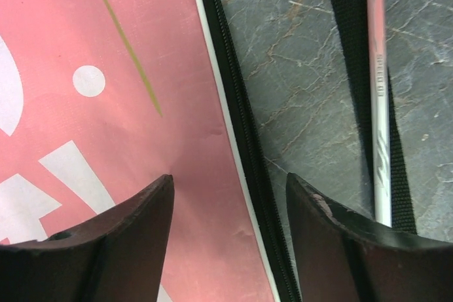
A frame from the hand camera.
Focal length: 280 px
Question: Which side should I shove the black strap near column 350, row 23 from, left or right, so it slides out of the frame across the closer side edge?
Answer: left

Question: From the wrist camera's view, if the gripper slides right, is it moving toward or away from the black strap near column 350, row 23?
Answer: toward

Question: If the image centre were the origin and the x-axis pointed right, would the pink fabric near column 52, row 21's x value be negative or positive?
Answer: negative

